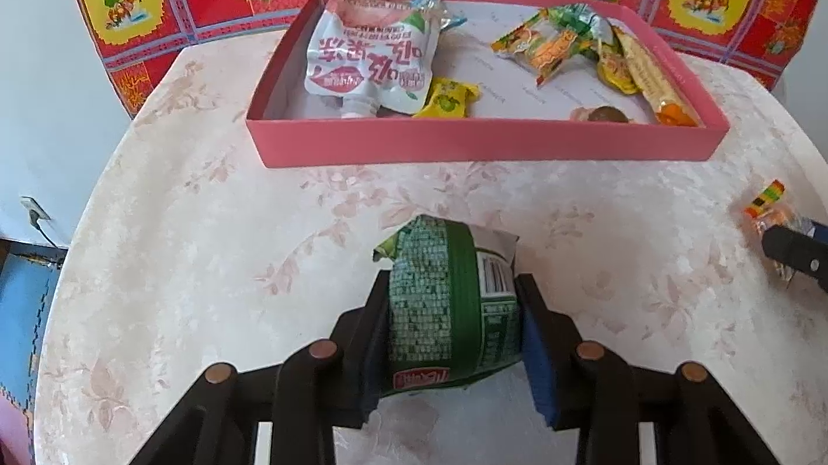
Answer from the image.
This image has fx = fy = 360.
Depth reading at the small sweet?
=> 179mm
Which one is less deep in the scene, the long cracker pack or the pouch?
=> The pouch
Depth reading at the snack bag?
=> 96mm
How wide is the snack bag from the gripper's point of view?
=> 38mm
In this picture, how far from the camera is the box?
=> 170mm
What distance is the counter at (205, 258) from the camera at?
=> 134mm
